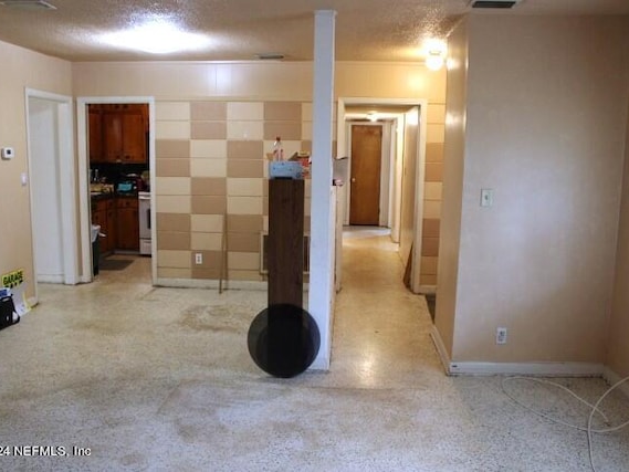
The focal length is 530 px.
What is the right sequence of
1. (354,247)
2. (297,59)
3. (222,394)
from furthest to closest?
(354,247)
(297,59)
(222,394)

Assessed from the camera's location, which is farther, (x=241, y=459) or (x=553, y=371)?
(x=553, y=371)

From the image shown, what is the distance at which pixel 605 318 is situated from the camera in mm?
3474

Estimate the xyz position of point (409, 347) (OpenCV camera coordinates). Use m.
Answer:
(0.74, 0.86, 4.06)

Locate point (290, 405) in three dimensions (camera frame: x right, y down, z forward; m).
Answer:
(-0.14, 0.99, 3.08)

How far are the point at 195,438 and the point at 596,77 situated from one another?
10.4 feet

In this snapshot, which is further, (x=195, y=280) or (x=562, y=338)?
(x=195, y=280)

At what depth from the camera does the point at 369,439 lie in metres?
2.71

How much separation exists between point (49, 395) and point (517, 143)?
3.27m

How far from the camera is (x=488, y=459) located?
2547 millimetres

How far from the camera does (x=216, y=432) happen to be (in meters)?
2.76

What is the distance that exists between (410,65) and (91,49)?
3.01 meters

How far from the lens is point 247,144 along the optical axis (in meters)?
5.49

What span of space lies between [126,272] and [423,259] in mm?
3512

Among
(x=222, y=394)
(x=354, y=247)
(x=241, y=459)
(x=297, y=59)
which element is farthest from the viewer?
(x=354, y=247)

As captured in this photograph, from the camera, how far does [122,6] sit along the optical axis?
3.33m

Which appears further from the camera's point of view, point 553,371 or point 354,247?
point 354,247

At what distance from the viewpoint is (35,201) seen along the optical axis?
568cm

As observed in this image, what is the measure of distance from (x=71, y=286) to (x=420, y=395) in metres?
4.09

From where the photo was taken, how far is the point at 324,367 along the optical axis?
11.7 feet

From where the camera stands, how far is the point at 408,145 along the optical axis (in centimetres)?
678

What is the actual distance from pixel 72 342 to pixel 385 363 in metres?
2.37

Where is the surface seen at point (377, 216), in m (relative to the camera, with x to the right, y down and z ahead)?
(1.29, -0.41, 10.79)
